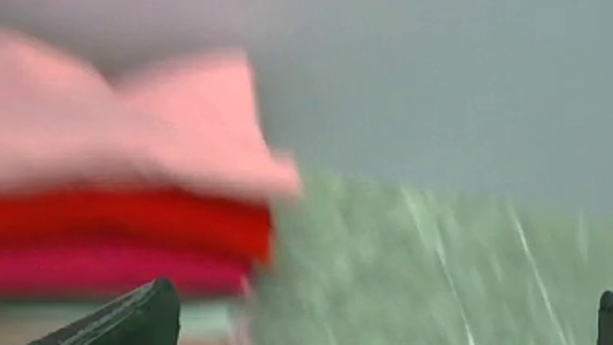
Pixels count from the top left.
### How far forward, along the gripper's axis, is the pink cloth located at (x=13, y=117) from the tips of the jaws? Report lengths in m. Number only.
0.271

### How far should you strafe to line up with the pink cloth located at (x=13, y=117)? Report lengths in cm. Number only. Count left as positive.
26.5

